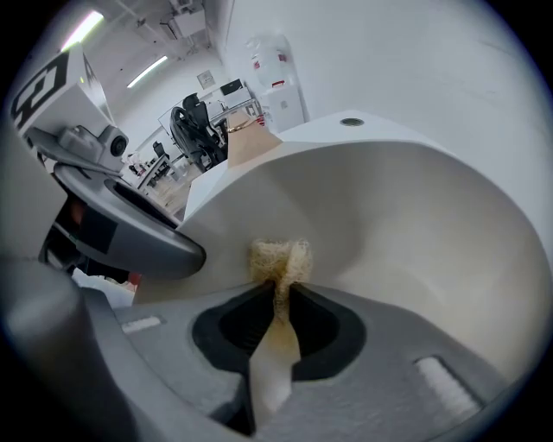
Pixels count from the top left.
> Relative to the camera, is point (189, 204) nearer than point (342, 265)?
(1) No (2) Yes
(1)
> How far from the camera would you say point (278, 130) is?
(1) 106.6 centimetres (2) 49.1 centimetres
(1)
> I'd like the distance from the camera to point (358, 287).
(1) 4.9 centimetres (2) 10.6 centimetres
(2)
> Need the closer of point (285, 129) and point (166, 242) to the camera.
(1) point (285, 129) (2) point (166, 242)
(2)
